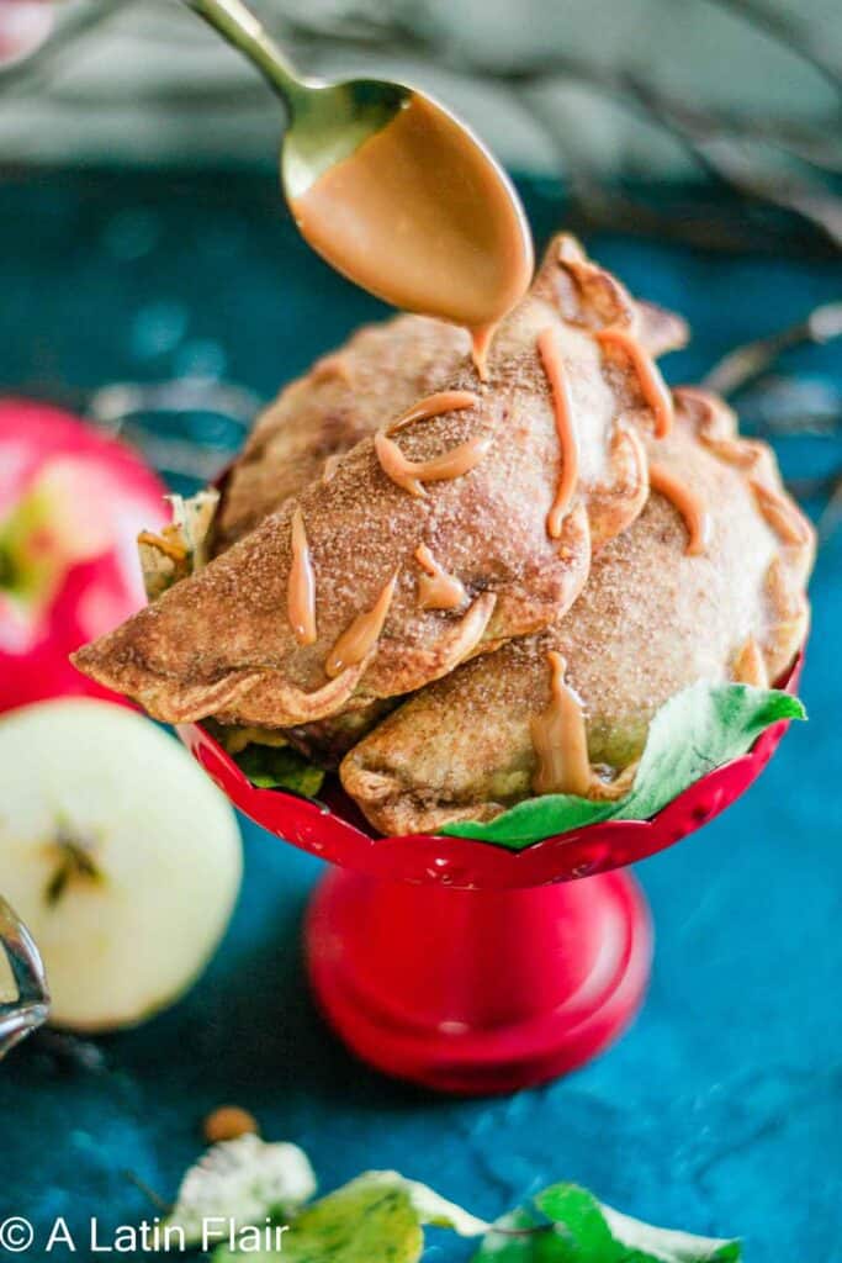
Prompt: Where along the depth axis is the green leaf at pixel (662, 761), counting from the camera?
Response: 475 mm

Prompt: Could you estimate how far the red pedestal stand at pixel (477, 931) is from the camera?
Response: 560 mm

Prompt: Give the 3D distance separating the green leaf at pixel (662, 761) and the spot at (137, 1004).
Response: 164 mm

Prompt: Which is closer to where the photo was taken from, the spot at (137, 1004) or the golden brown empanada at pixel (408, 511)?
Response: the golden brown empanada at pixel (408, 511)

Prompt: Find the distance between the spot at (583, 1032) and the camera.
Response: 564 mm

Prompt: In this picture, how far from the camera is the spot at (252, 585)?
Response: 487 mm

